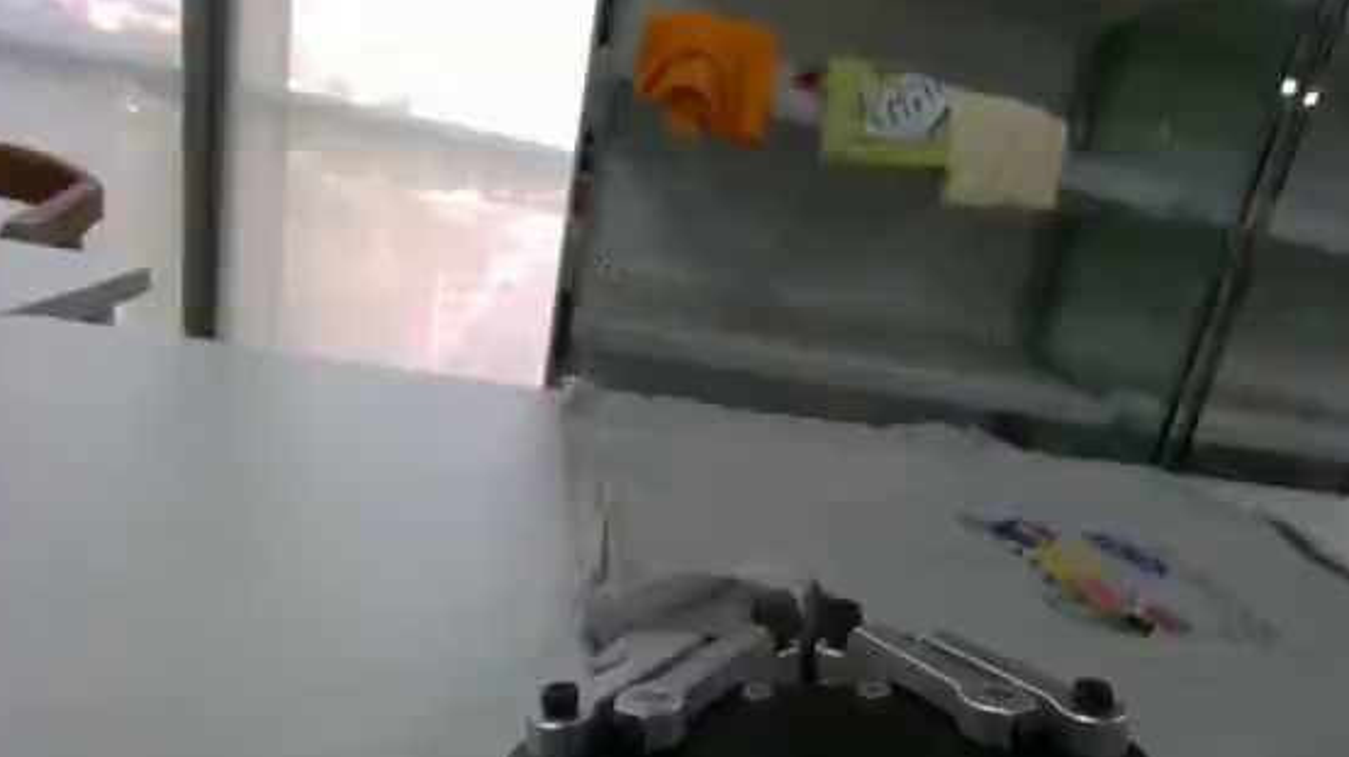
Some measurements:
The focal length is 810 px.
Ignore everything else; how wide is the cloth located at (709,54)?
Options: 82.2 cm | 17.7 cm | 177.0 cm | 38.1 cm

17.7 cm

